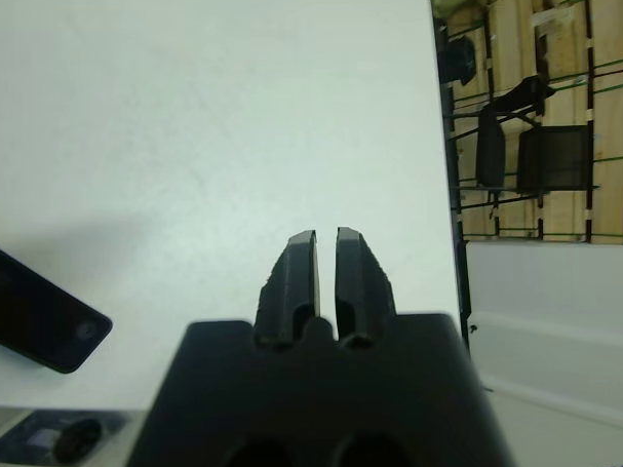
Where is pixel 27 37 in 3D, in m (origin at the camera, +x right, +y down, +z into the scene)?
(-0.120, -0.083, 0.132)

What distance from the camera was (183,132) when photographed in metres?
0.180

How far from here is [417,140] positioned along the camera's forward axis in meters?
0.388

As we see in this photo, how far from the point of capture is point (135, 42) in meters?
0.163

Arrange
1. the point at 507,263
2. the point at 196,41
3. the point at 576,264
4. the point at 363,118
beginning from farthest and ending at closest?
the point at 507,263 > the point at 576,264 > the point at 363,118 > the point at 196,41

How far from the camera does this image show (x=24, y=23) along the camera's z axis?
0.131m

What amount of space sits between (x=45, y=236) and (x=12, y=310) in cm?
3.5

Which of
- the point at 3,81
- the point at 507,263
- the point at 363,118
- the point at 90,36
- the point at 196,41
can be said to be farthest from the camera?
the point at 507,263

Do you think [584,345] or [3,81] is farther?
[584,345]

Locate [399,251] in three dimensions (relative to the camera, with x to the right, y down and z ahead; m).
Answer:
(0.105, 0.022, 0.357)

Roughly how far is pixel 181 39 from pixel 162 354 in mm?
177

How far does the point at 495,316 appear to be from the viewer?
2.374 m

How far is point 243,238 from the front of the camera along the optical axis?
0.207 metres

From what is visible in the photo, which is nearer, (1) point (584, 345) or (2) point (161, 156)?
(2) point (161, 156)

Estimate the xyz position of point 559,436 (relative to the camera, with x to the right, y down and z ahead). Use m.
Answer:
(1.846, 1.510, 2.056)

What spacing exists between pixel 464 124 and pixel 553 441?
2419 millimetres

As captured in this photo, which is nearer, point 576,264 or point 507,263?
point 576,264

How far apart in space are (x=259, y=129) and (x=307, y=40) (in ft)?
0.311

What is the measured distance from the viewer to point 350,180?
290 millimetres

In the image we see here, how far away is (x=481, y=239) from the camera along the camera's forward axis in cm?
237.3

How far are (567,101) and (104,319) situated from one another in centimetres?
263.4

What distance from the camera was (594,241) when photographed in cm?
193.1

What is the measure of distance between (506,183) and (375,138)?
2.163 m
